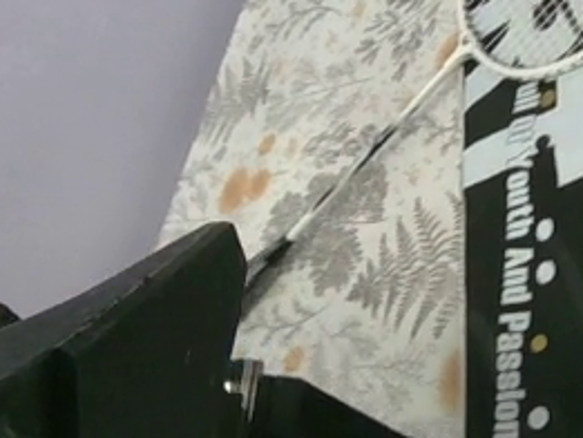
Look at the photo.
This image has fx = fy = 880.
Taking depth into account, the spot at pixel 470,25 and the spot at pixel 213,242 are 19.1 inches apart.
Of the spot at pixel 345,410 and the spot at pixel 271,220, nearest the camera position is the spot at pixel 345,410.
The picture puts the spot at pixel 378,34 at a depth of 27.8 inches.
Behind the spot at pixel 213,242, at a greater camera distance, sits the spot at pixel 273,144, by 25.6 inches.
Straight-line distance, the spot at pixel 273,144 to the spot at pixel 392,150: 6.9 inches.
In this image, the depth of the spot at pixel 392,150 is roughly 25.1 inches.
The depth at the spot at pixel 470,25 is 23.1 inches.
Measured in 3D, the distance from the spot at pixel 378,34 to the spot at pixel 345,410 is 16.2 inches.
